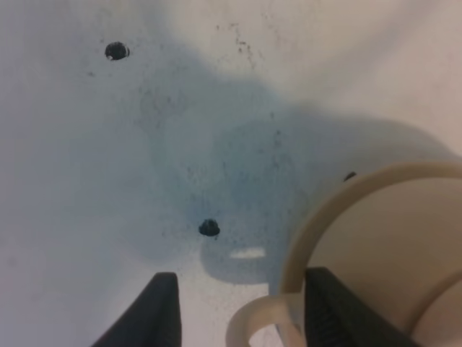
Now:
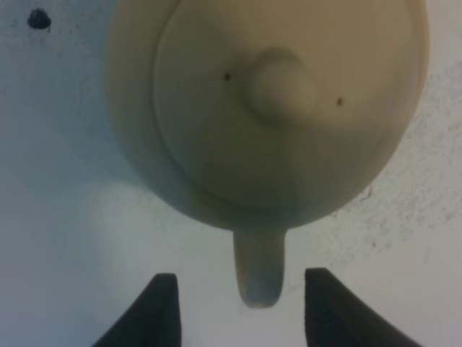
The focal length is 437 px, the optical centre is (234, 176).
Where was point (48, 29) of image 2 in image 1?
[216, 236]
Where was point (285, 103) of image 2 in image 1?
out of view
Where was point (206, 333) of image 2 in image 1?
out of view
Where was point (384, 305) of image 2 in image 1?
out of view
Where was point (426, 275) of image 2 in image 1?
out of view
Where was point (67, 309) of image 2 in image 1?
out of view
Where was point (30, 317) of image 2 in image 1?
out of view
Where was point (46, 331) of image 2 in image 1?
out of view
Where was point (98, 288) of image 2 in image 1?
out of view
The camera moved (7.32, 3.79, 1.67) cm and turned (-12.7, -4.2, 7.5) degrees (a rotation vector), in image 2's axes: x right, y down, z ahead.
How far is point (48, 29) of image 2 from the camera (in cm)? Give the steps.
In image 1: (216, 236)
Lens distortion: small
With the camera's turn undone = (216, 236) rotated by (12.7, 4.2, -7.5) degrees = (250, 139)
Parallax in x = 250 - 48 = 202 px
Pixels from centre = 250 - 234 = 16 px
Depth = (focal length · move right - pixels from centre · move ahead) / parallax = (437 · 7.32 - 16 · 1.67) / 202 = (3198.84 - 26.72) / 202 = 3172.12 / 202 = 15.7 cm
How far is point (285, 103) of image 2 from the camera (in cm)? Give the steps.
In image 1: out of view, so can't triangulate
Depth by eye ≈ 9.7 cm
